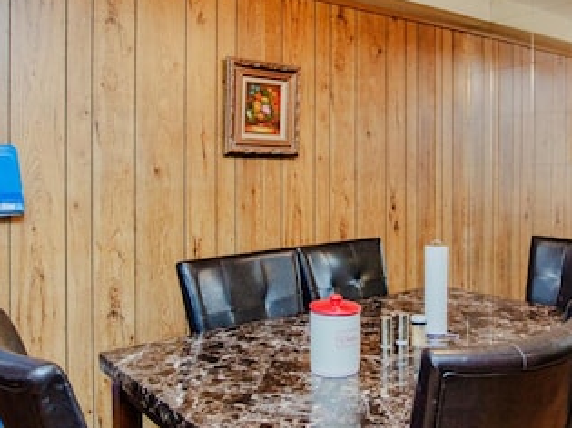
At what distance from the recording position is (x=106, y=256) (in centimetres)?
256

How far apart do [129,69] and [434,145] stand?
188cm

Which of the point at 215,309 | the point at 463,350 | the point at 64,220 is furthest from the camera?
the point at 64,220

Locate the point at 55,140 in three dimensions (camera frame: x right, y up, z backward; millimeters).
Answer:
(-905, 296, -2432)

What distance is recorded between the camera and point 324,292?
2.35 metres

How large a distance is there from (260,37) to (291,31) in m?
0.19

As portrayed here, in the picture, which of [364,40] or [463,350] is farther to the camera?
[364,40]

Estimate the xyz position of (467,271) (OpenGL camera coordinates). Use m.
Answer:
(1.16, -0.36, -3.66)

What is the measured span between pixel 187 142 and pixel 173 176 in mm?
172

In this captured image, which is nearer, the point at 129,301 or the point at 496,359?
the point at 496,359

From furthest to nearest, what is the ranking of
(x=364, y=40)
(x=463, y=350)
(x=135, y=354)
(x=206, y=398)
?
(x=364, y=40)
(x=135, y=354)
(x=206, y=398)
(x=463, y=350)

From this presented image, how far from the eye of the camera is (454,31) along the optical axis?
11.9 ft

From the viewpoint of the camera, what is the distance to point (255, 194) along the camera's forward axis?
9.60 feet

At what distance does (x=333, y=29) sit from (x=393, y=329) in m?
1.94

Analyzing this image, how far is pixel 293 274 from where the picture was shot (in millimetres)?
2268

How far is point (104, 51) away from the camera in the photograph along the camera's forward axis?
2.51 m

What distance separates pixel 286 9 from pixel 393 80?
0.79 meters

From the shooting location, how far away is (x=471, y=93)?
146 inches

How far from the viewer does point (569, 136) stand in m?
3.50

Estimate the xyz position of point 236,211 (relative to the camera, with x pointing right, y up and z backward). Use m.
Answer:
(-0.23, 0.02, -2.88)

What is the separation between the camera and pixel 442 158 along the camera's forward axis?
3.59m

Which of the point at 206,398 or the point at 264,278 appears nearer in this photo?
the point at 206,398

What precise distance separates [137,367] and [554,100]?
3048 mm
